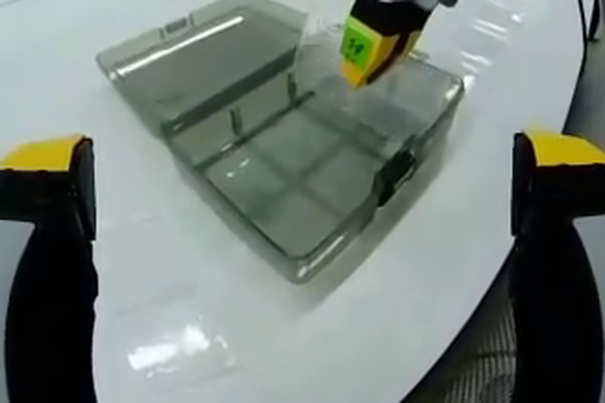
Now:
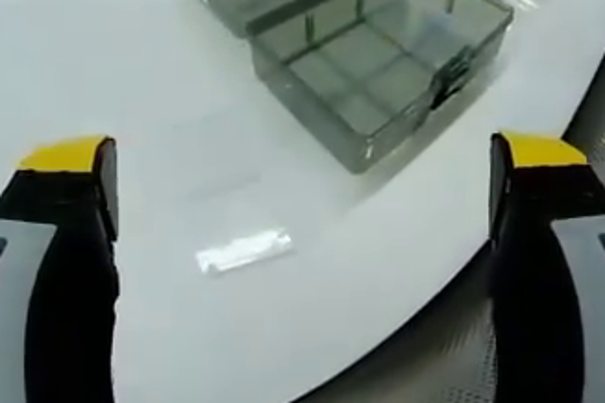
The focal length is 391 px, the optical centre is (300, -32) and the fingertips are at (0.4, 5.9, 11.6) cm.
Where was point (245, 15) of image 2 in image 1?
[165, 111]
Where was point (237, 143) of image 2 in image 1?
[164, 253]
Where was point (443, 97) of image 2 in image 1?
[389, 193]
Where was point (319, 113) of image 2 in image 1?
[244, 225]
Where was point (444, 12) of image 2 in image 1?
[388, 89]
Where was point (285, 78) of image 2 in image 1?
[205, 186]
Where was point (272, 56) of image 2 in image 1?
[188, 161]
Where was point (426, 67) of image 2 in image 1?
[370, 154]
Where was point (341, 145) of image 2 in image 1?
[275, 257]
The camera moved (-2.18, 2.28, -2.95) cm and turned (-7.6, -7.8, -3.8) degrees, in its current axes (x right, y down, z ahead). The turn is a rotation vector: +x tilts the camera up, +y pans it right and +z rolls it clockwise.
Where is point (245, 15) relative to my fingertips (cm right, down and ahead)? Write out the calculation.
In image 1: (165, 111)
Lens distortion: too large to triangulate
Estimated depth ≈ 28.6 cm
Right of the camera = (x - centre x) × depth / focal length = (245 - 300) × 28.6 / 391 = -4.0 cm
Down from the camera = (y - centre y) × depth / focal length = (15 - (-32)) × 28.6 / 391 = 3.4 cm
Offset = (right, down, depth) - fingertips = (-4.0, 3.4, 28.6) - (0.4, 5.9, 11.6) = (-4.4, -2.5, 17.0) cm
Between the fingers? no
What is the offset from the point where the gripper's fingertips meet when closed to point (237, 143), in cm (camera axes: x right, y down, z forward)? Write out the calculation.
In image 1: (164, 253)
Lens distortion: too large to triangulate
Estimated depth ≈ 22.3 cm
Right of the camera ≈ -3.9 cm
Down from the camera ≈ 10.8 cm
Offset = (right, down, depth) - fingertips = (-3.9, 10.8, 22.3) - (0.4, 5.9, 11.6) = (-4.3, 4.9, 10.7) cm
Between the fingers? no
